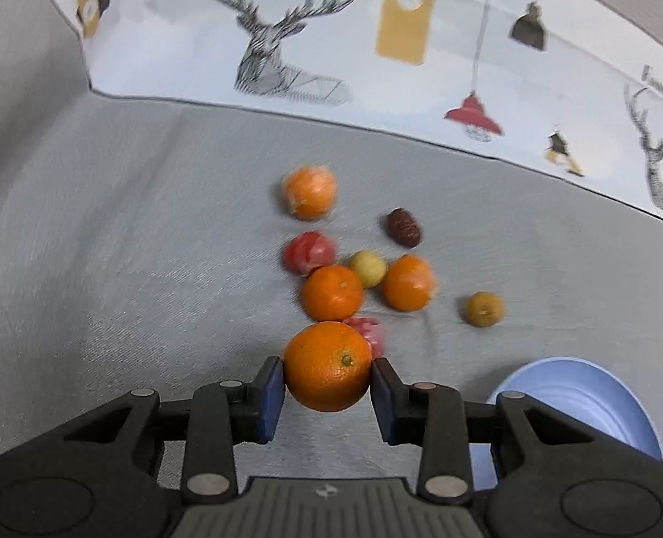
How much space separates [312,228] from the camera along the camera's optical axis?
0.30 metres

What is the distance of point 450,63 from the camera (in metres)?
0.44

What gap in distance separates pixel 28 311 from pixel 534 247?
16.24 inches

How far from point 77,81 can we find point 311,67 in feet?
0.83

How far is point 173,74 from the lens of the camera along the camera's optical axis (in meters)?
0.37

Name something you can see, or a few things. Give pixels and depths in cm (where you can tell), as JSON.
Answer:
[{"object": "cloth", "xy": [124, 232], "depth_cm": 25.4}, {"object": "printed white band", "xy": [397, 31]}, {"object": "plate", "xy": [593, 406], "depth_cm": 25.1}, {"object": "orange", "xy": [329, 366], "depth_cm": 14.4}]

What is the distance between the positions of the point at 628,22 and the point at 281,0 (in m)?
0.52

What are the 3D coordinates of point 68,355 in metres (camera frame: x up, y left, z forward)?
(-0.050, 0.152, 0.196)

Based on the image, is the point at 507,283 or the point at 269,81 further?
the point at 269,81

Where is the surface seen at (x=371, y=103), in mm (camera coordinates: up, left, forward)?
(183, -44, 421)

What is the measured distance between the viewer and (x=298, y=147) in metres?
0.35

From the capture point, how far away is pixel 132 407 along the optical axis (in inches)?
3.33

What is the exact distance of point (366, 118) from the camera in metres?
0.40

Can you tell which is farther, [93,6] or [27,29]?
[93,6]

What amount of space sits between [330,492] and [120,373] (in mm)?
187

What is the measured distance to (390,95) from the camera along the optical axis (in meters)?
0.43

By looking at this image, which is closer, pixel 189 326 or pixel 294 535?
pixel 294 535

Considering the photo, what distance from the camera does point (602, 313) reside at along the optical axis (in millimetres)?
321
